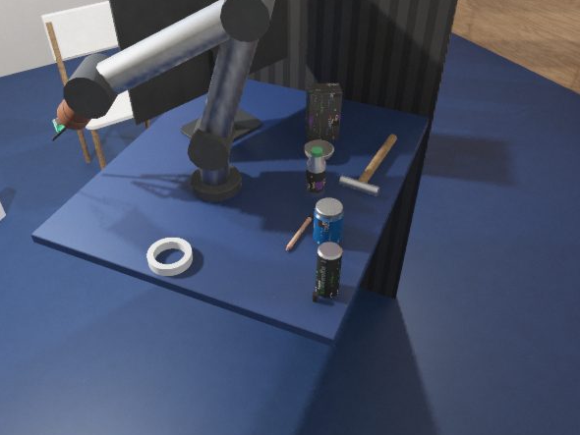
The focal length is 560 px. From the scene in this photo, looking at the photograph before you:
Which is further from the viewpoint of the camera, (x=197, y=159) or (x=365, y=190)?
(x=365, y=190)

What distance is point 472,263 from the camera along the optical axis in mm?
2602

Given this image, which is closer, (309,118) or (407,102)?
(309,118)

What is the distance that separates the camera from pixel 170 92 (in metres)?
1.553

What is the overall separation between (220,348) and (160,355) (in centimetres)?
23.8

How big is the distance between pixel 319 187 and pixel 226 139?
0.927 ft

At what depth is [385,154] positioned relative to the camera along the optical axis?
1.648m

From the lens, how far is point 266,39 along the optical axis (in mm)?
1723

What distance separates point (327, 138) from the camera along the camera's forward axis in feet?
5.629

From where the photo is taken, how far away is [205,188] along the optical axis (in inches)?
58.86

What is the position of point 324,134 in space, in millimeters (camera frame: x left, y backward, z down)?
(-106, -1702, -255)

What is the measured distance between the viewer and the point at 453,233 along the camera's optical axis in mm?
2752

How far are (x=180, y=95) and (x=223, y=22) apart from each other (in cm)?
44.9

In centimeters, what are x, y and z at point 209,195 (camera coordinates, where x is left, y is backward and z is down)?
(21.4, -148.8, -5.8)

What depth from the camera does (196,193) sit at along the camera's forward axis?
1511 millimetres

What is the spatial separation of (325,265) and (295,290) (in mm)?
129
